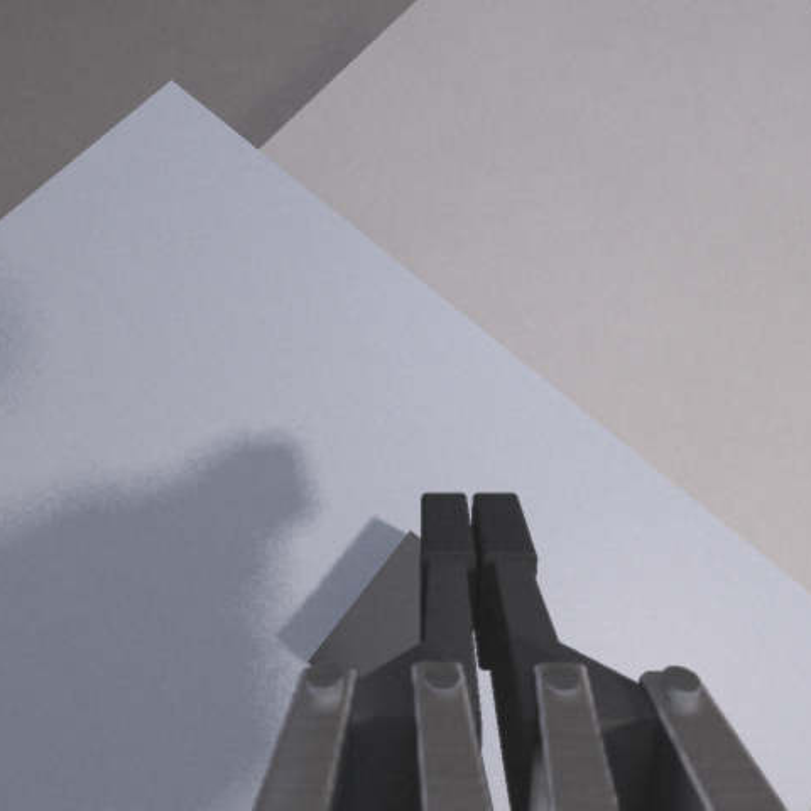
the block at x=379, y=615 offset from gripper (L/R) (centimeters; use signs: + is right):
-2.6
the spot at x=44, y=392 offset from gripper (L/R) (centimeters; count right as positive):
-18.0
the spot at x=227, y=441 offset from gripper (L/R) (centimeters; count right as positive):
-9.6
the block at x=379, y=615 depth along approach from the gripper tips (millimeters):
62
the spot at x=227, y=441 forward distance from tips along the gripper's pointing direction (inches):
4.9
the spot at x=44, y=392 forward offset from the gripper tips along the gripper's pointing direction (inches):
5.3
